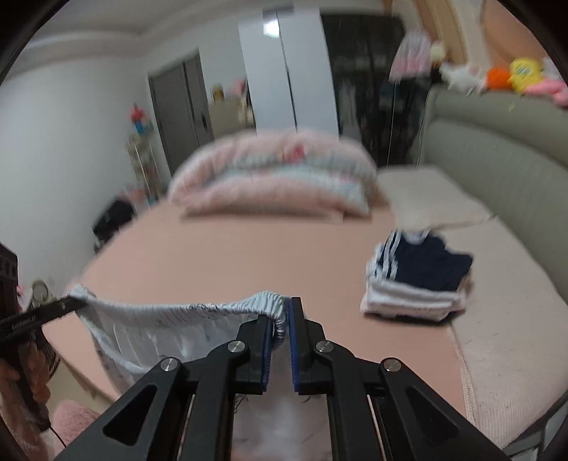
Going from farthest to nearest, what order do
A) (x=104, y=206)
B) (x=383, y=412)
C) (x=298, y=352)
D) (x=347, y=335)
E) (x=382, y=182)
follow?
(x=104, y=206) → (x=382, y=182) → (x=347, y=335) → (x=298, y=352) → (x=383, y=412)

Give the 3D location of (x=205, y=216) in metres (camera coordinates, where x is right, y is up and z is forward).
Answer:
(-0.407, 0.148, 1.092)

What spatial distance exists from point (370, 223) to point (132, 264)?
3.412ft

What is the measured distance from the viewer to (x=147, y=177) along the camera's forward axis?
2443 mm

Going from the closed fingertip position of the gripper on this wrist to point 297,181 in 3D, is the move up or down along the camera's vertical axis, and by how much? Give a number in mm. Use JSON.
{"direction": "up", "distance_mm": 282}

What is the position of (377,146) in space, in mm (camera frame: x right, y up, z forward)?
(922, 965, 1861)

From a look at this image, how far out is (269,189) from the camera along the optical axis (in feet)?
2.78

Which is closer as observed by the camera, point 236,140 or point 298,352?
point 298,352

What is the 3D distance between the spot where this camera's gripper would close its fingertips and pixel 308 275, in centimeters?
51.5

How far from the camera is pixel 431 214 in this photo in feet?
2.44

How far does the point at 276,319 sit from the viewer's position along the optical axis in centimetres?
11.3

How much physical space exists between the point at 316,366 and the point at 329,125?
2136 millimetres

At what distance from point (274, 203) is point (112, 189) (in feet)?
7.63

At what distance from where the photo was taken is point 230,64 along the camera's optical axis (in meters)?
1.77

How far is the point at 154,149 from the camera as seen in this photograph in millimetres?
2489

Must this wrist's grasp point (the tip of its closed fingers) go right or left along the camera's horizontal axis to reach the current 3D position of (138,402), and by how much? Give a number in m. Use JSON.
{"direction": "left", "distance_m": 0.051}

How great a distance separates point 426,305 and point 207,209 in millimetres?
939

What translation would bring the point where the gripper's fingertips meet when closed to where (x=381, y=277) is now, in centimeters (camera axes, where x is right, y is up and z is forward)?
(20.4, -3.1, 30.0)

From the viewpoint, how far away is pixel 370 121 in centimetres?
174.5

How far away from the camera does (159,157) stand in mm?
2576

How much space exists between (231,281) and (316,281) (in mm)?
255

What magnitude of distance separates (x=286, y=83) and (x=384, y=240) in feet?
5.94

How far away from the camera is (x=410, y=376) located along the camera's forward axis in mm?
60

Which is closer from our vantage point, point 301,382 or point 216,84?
point 301,382

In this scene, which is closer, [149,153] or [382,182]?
[382,182]

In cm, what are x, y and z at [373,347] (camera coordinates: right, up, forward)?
(19.4, -22.2, 41.1)

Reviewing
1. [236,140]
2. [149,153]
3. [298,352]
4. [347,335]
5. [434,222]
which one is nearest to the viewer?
[298,352]
